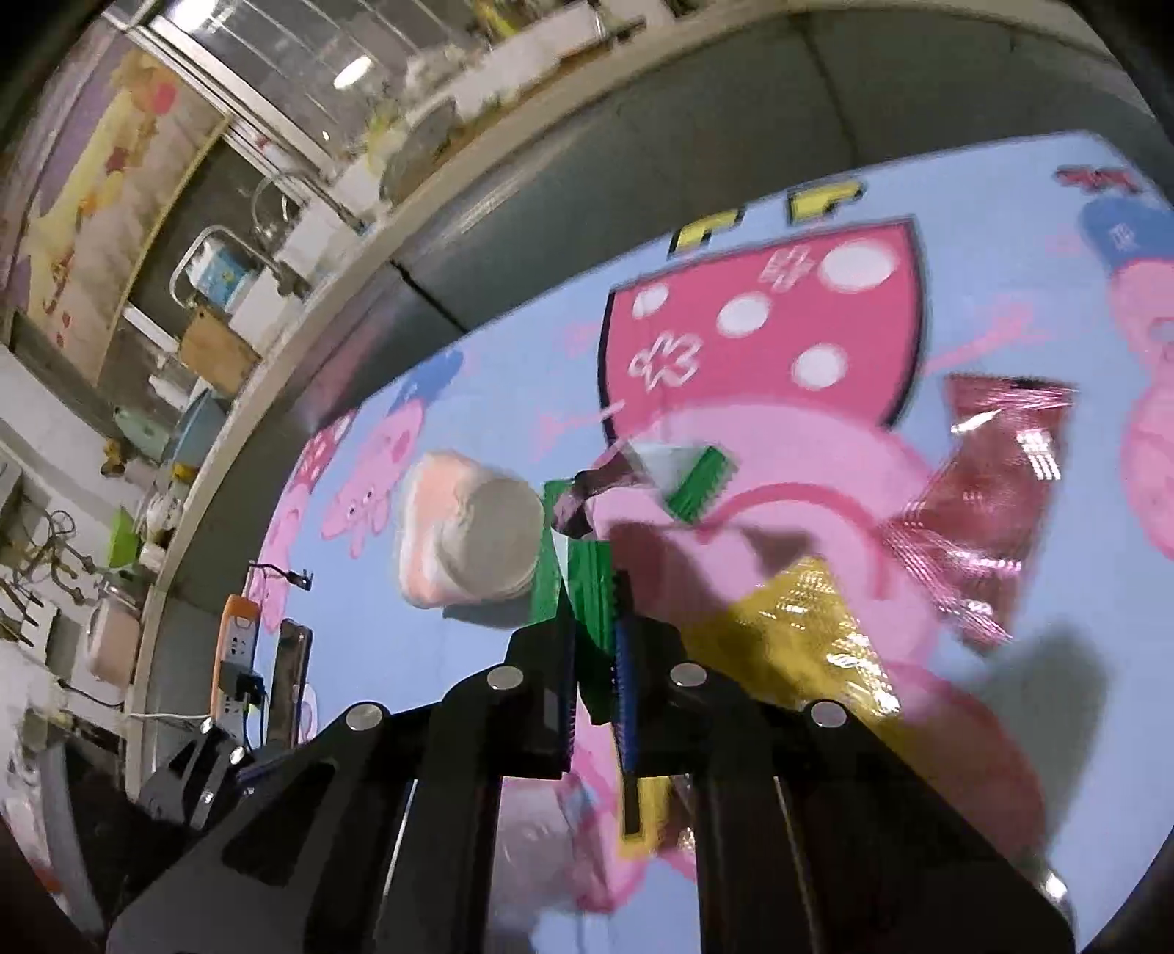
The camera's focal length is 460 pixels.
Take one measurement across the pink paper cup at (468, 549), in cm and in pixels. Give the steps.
True size ≈ 6.8 cm
Opposite edges: (463, 607), (477, 461)
Size in the image = √((477 - 463)² + (607 - 461)²) = 147 px
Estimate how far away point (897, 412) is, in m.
0.15
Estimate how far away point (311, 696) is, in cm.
31.0
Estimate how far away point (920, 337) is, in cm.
14.9
